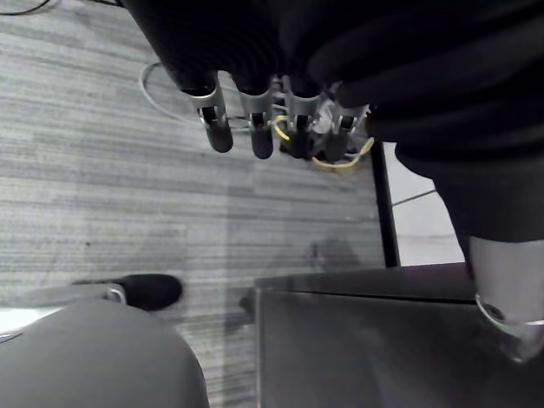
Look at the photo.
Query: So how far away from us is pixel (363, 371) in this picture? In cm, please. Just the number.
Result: 16.0
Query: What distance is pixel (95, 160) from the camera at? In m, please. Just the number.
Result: 0.540
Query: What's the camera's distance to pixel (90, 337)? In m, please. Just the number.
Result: 0.183
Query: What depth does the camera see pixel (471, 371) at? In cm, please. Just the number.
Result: 10.1
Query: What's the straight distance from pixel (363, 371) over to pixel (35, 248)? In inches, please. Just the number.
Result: 22.3
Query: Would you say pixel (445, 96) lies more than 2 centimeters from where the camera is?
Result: Yes.
